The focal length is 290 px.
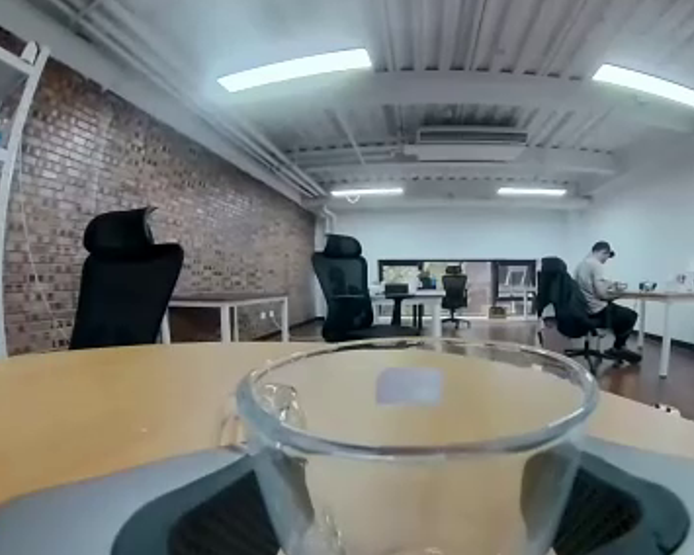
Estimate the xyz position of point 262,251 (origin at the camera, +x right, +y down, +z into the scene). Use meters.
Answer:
(-1.278, -0.399, 4.555)

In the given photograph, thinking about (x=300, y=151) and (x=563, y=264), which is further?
(x=300, y=151)

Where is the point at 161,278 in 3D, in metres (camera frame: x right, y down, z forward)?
(-0.548, 0.000, 0.841)

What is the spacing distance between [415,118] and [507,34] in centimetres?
168.2

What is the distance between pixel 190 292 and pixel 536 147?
16.327 ft

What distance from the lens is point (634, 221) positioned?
3009 millimetres

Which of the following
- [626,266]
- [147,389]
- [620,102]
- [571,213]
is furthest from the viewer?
[571,213]

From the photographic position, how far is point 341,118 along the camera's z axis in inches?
118.38

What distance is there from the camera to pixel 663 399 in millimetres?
1215

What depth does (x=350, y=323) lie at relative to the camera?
2051mm

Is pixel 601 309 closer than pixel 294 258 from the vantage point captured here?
Yes

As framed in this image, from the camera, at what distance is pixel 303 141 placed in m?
4.304

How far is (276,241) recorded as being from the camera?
4949 millimetres

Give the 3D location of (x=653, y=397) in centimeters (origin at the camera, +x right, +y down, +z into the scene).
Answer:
(209.8, 86.5, 128.1)

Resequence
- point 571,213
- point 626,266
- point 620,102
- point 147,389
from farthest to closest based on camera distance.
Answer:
point 571,213
point 626,266
point 620,102
point 147,389

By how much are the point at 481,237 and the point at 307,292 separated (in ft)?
11.720

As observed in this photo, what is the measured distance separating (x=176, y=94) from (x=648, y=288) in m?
4.676

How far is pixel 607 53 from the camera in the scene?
1602 millimetres

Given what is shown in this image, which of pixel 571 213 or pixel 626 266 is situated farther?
pixel 571 213

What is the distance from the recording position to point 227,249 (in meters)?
3.722

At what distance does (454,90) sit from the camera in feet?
8.000

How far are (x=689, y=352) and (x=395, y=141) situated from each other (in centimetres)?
482.8

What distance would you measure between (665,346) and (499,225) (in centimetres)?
338.9
